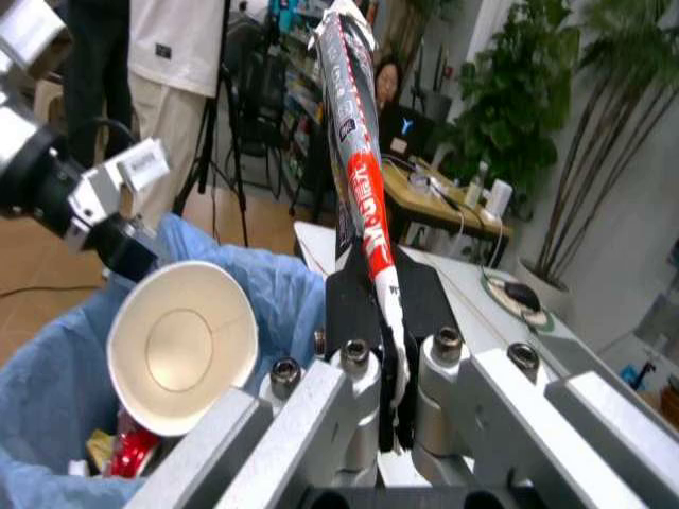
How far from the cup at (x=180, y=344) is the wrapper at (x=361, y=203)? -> 7.3 in or so.
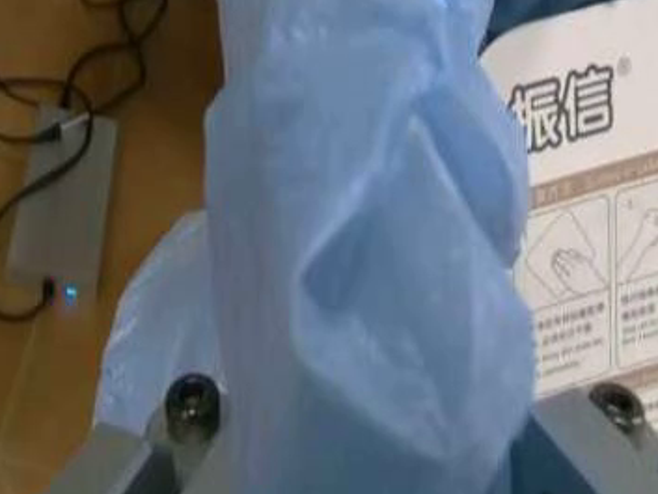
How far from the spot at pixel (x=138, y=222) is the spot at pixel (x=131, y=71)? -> 10.5 in or so.
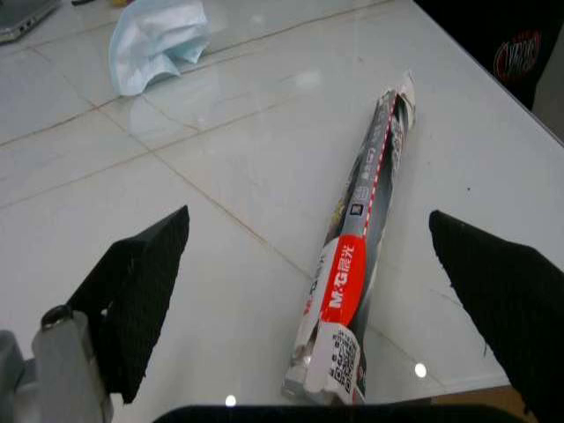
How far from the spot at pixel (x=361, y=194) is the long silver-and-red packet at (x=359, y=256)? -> 1.3 in or so.
